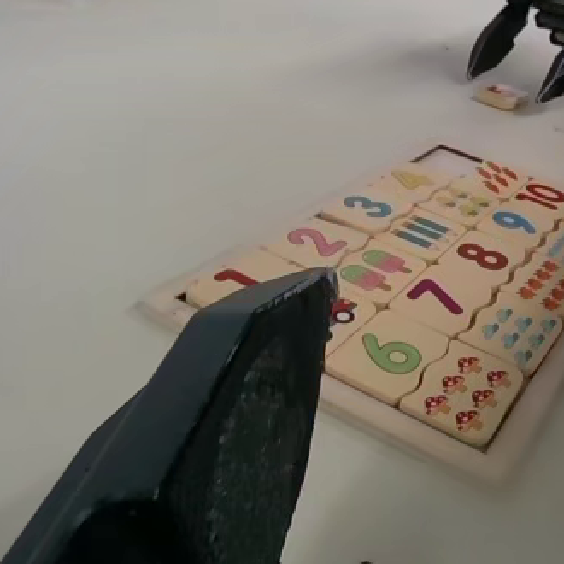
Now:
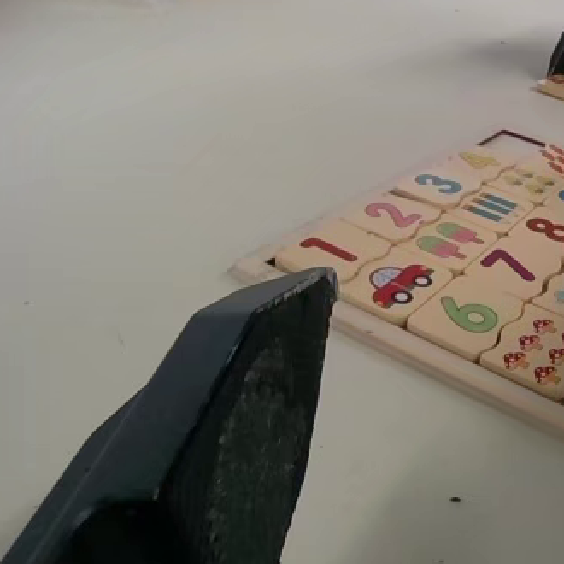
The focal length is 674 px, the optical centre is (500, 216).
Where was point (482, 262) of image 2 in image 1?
[409, 294]
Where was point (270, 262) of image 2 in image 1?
[181, 297]
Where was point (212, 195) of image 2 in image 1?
[123, 221]
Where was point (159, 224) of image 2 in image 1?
[61, 255]
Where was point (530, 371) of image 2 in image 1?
[452, 417]
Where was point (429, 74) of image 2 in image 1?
[367, 82]
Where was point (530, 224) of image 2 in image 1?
[461, 250]
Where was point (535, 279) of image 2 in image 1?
[463, 312]
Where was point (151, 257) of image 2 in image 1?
[48, 293]
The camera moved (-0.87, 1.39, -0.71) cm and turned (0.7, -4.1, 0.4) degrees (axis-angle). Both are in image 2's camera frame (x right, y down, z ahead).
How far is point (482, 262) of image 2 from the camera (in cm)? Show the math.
Match in image 1: (409, 294)
Lens distortion: small
Corrected for the turn = (409, 294) rotated by (-0.7, 4.1, -0.4) degrees = (458, 302)
Parallax in y = 302 - 262 = 40 px
Pixels from centre = 302 - 216 = 86 px
Depth = (focal length * move down - pixels from centre * move ahead) / parallax = (674 * 1.39 - 86 * (-0.71)) / 40 = (936.86 - (-61.06)) / 40 = 997.92 / 40 = 24.9 cm
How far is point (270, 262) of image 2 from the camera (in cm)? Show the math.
Match in image 1: (181, 297)
Lens distortion: small
Corrected for the turn = (181, 297) rotated by (-0.7, 4.1, -0.4) degrees = (238, 305)
Parallax in y = 305 - 262 = 43 px
Pixels from centre = 305 - 216 = 89 px
Depth = (focal length * move down - pixels from centre * move ahead) / parallax = (674 * 1.39 - 89 * (-0.71)) / 43 = (936.86 - (-63.19)) / 43 = 1000.05 / 43 = 23.3 cm
